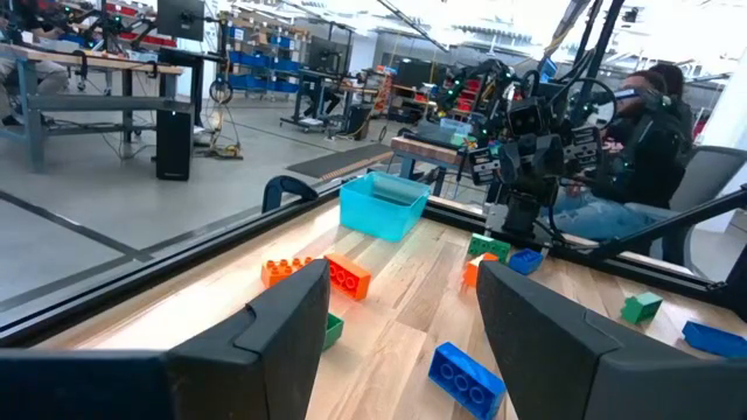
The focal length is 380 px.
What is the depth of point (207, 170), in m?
3.70
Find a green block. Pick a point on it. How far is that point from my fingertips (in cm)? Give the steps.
Where the fingertips would meet: pixel (411, 279), depth ≈ 11.0 cm
Green block: pixel (642, 305), depth ≈ 51.4 cm
Forward = object depth − fingertip depth = 51.4 − 11.0 = 40.4 cm
Right of the fingertips ≈ 35.5 cm
Down from the fingertips ≈ 10.7 cm
Distance = √(forward² + right² + down²) = √(40.4² + 35.5² + 10.7²) = 54.8 cm
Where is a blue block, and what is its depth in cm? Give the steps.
Pixel: (460, 375)
Edges: (453, 397), (479, 365)
Apparent size = √((479 − 453)² + (397 − 365)²) = 41 px
Real size ≈ 3.7 cm
Distance = focal length × real size ÷ apparent size = 380 × 3.7 ÷ 41 = 34.3 cm
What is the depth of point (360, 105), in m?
5.19
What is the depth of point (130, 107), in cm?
320.0
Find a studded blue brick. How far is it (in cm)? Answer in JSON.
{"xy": [525, 261], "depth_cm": 61.0}
